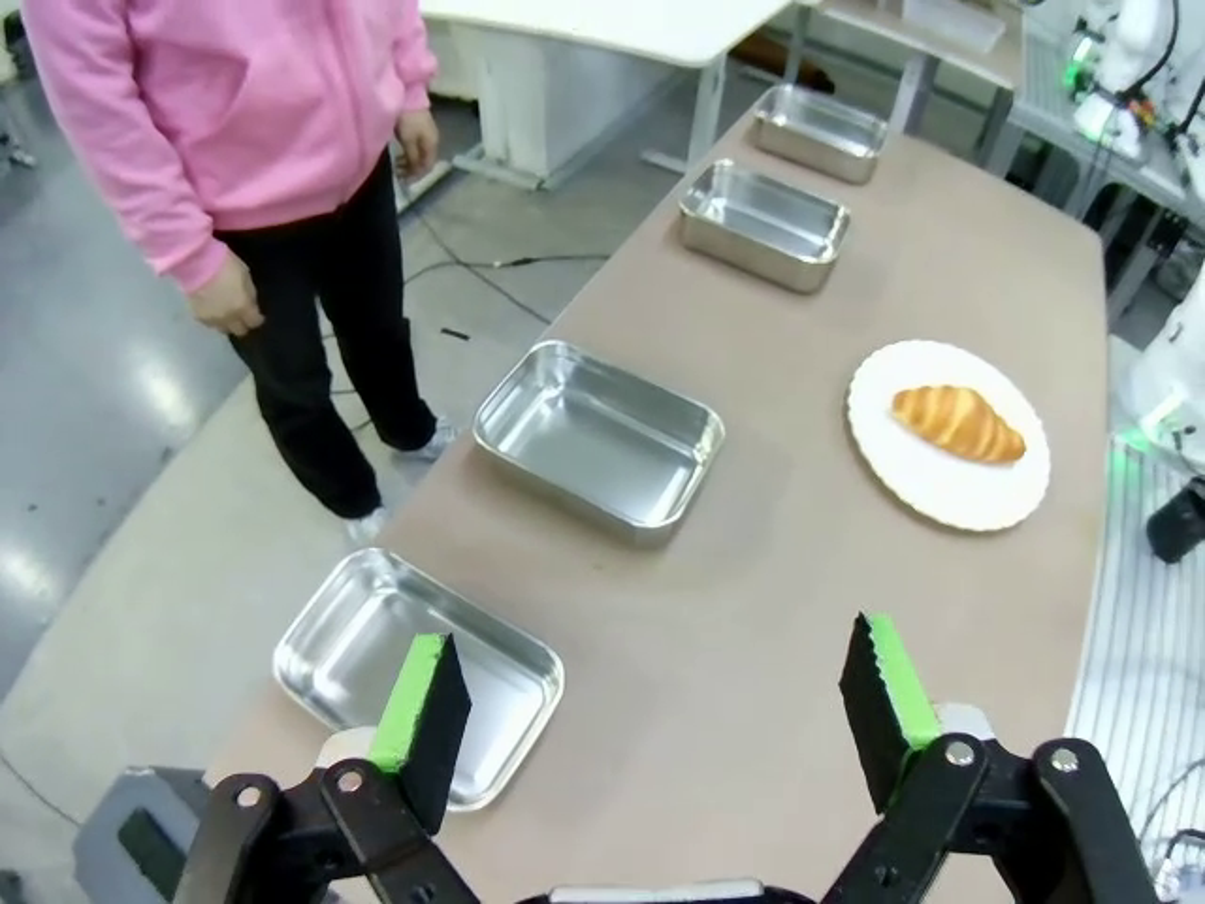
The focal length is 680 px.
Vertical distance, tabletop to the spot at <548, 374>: 2.6 centimetres
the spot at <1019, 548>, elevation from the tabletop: 0.0 centimetres
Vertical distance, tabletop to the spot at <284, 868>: 38.4 centimetres
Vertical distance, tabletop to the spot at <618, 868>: 0.0 centimetres
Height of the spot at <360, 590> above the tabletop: 3.0 centimetres
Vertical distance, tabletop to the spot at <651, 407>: 3.1 centimetres
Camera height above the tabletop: 49.5 centimetres
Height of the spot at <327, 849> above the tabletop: 38.2 centimetres
